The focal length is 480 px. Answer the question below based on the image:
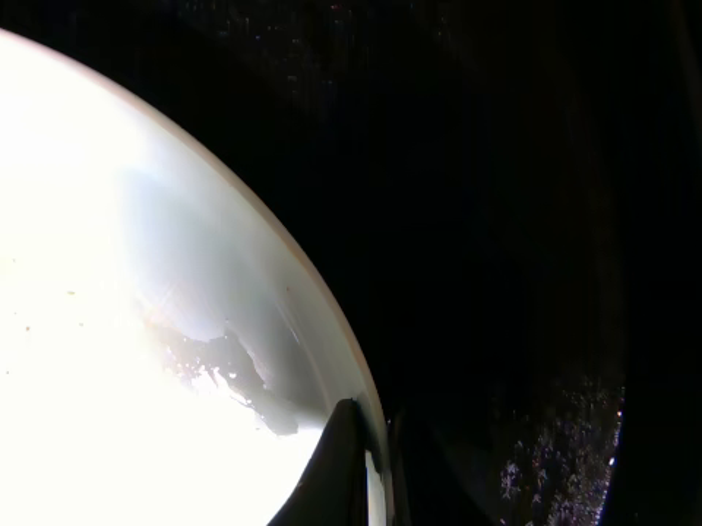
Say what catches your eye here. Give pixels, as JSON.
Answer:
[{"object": "plate", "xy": [78, 336]}]

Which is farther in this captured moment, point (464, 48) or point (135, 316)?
point (135, 316)

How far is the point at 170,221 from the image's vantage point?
0.329ft

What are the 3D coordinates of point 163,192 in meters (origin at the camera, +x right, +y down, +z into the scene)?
(-0.039, -0.015, 0.099)

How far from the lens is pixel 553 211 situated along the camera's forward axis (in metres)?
0.090

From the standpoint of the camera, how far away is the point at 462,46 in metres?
0.086

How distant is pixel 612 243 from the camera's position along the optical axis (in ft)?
0.297

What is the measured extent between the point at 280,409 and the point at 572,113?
0.280ft

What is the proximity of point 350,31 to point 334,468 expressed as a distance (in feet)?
0.247

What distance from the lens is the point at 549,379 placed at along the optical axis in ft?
0.318

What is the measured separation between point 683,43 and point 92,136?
4.48 inches

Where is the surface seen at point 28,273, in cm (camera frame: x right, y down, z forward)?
(-7.2, 0.2, 10.8)

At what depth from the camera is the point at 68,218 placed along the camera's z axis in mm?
103

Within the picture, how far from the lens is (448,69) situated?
0.287 feet

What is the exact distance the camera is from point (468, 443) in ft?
0.331

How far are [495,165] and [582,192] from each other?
18 mm
